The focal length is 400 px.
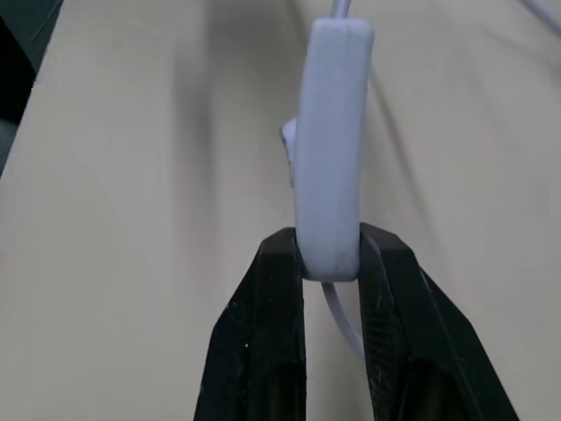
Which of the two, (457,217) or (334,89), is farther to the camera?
(457,217)

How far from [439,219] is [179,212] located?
119mm

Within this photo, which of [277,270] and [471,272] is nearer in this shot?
[277,270]

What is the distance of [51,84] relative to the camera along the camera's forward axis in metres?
0.230

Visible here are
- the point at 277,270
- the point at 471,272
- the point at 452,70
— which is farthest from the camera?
the point at 452,70

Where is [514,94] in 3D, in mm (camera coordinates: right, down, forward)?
(125, -62, 208)

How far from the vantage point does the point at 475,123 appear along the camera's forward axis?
201mm

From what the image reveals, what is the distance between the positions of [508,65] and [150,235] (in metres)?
0.211

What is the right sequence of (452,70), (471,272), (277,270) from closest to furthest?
(277,270) → (471,272) → (452,70)

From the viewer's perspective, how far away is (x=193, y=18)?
0.248 metres

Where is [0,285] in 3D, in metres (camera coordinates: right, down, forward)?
(-0.123, 0.033, 0.176)

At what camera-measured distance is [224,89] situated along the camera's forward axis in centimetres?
22.0

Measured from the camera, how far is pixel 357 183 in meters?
0.084

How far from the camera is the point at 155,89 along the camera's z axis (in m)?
0.223

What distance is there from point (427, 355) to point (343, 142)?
4.3 centimetres

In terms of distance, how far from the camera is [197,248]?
178mm

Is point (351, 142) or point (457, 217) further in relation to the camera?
point (457, 217)

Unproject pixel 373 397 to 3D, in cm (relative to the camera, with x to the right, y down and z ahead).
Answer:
(1.8, 3.7, 7.8)

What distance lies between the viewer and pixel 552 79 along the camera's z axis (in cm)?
21.1

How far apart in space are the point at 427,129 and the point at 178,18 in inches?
6.59

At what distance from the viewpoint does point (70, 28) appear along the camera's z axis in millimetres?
251

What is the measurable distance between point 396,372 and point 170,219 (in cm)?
14.2
